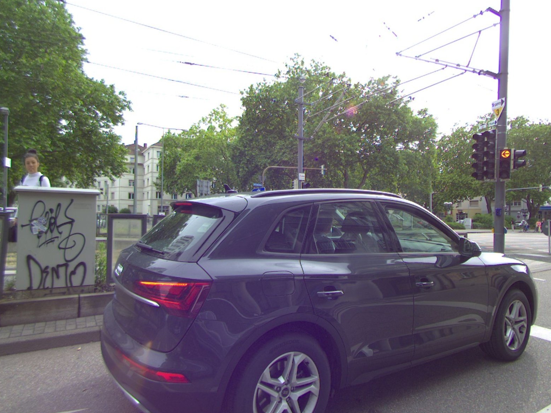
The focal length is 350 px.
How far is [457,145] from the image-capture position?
239ft

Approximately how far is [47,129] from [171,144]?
3658 cm

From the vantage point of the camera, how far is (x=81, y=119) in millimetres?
29646

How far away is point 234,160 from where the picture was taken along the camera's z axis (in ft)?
151

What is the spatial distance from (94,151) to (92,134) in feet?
4.44

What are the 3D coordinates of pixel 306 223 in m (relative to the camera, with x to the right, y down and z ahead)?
(0.21, 0.11, 2.38)

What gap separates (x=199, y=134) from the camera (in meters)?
53.6

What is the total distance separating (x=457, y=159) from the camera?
75278 mm

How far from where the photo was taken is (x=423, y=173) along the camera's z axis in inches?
1718

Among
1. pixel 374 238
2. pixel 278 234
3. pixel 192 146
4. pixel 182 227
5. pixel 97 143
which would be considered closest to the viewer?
pixel 278 234

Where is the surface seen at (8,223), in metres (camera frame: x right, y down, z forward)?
(-3.08, 0.19, 3.95)

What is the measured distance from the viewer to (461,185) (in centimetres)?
7326

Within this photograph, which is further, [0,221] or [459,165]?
[459,165]

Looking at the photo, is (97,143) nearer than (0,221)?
No

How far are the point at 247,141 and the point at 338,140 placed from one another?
615 inches

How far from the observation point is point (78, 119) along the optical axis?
98.8 ft

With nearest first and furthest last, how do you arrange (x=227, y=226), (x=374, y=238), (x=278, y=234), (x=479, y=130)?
(x=227, y=226) < (x=278, y=234) < (x=374, y=238) < (x=479, y=130)

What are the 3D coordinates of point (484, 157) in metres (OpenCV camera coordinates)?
(5.95, -1.34, 10.00)

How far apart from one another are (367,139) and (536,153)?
39.7m

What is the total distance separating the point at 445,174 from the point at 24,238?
81398 millimetres

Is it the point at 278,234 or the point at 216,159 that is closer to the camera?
the point at 278,234

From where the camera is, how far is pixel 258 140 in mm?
46413

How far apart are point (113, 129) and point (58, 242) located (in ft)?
103
